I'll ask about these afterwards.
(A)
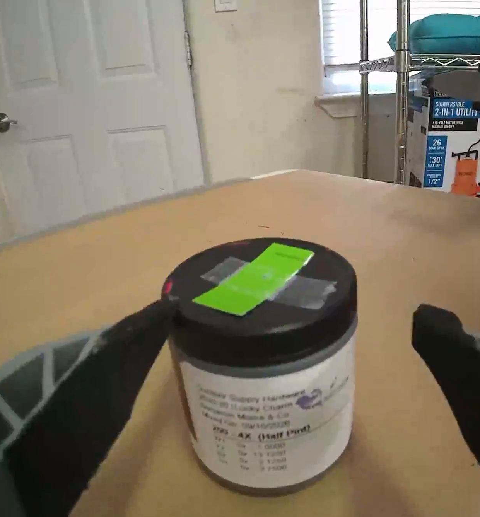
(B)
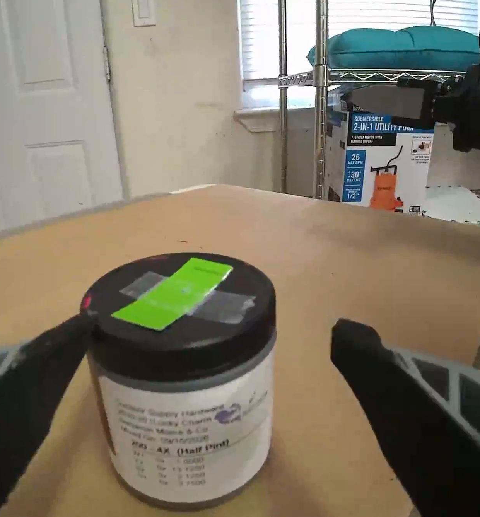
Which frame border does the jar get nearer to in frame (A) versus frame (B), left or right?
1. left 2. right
2
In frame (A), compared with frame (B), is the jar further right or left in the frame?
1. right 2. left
1
